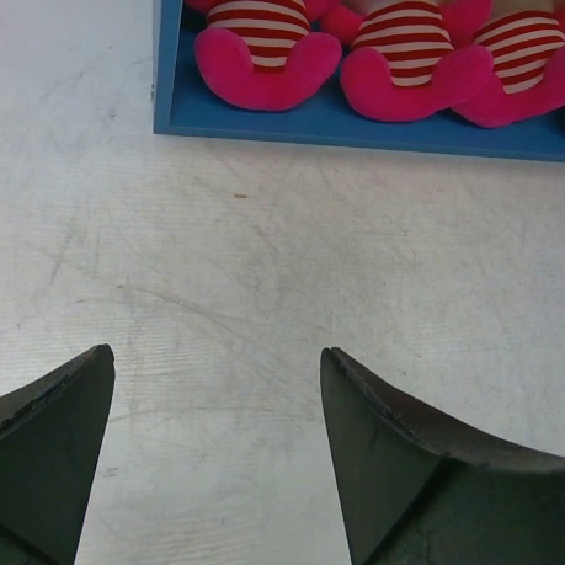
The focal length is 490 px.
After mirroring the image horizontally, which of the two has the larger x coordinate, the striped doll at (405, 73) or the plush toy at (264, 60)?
the plush toy
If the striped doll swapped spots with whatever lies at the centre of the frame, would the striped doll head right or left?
left
